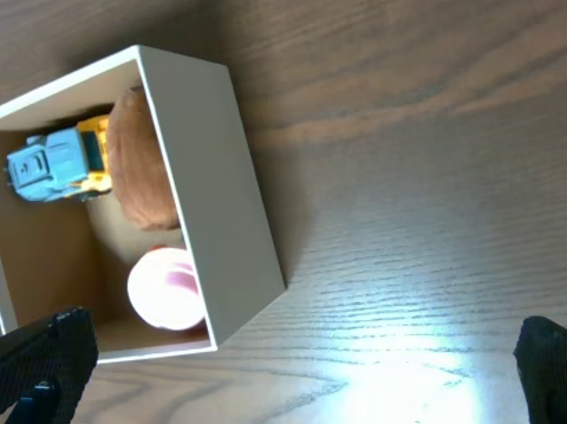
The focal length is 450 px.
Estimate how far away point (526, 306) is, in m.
0.296
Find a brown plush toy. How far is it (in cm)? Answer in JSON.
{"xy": [142, 184], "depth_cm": 29.3}
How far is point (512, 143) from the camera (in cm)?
29.0
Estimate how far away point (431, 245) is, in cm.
31.5
